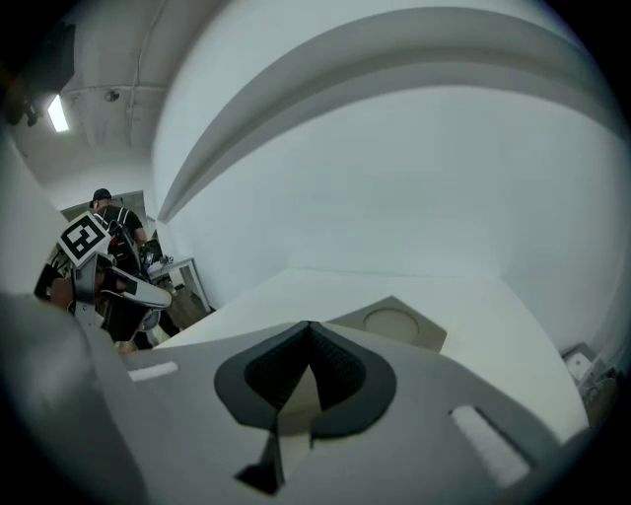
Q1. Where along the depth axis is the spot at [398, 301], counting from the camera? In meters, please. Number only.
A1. 0.226

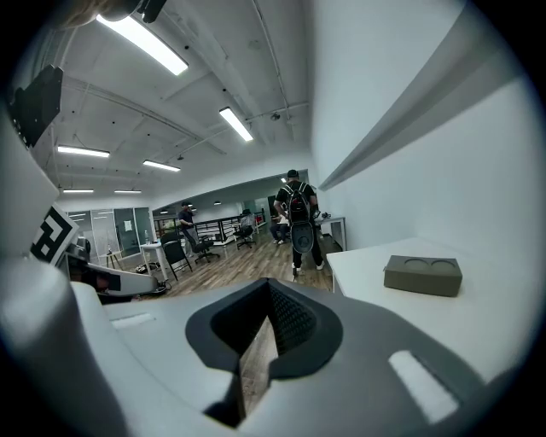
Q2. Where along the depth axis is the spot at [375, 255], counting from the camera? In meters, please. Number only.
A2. 0.537

